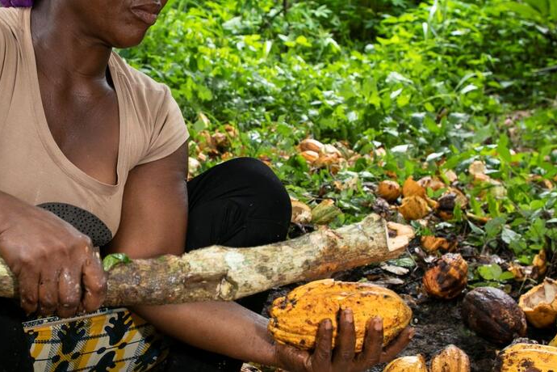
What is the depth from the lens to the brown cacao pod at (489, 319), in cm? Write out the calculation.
Edge pixels: (460, 315), (524, 315)
Real size parallel to the image plane ≈ 18.1 cm
Apparent size = 524 - 460 = 64 px
Focal length ≈ 900 px
Depth = focal length × real size / apparent size = 900 × 18.1 / 64 = 254.5 cm
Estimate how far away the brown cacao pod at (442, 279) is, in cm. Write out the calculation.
Edge pixels: (422, 276), (468, 276)
Real size parallel to the image plane ≈ 14.5 cm
Apparent size = 468 - 422 = 46 px
Depth = focal length × real size / apparent size = 900 × 14.5 / 46 = 283.7 cm
